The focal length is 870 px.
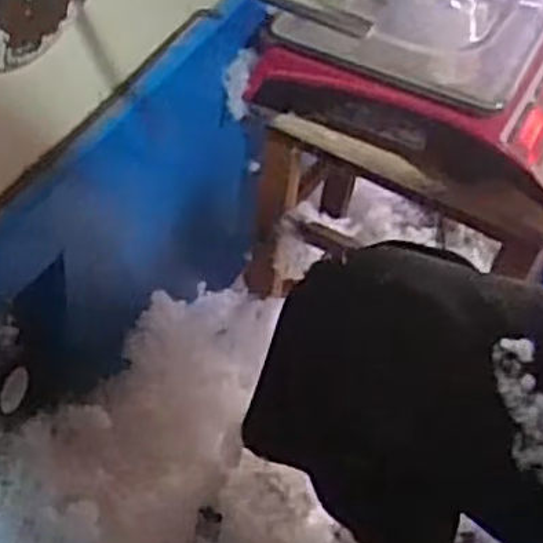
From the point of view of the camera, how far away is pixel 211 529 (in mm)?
770

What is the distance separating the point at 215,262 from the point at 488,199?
0.432 metres

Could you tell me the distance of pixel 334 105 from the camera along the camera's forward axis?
2.915 feet

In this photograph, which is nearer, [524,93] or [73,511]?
[73,511]

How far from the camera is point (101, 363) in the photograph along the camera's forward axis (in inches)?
34.09

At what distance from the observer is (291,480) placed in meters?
0.879

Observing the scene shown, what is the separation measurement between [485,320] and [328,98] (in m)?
0.344

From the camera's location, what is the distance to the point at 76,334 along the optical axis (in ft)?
2.646

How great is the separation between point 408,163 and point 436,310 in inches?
10.76

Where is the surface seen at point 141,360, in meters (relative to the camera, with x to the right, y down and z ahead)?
(-0.137, 0.094, 0.903)

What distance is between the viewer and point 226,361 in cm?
96.7

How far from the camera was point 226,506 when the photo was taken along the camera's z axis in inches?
31.86

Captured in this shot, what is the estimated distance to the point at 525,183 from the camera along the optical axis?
2.728ft

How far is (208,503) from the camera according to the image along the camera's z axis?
799 mm

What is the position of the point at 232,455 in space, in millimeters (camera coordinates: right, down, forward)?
(-41, 189, 876)

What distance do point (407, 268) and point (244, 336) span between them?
0.421m

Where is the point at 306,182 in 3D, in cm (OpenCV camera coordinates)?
(4.4, -11.2, 117.1)

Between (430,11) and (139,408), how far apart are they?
48.2 centimetres

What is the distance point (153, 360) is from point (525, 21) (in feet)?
1.608
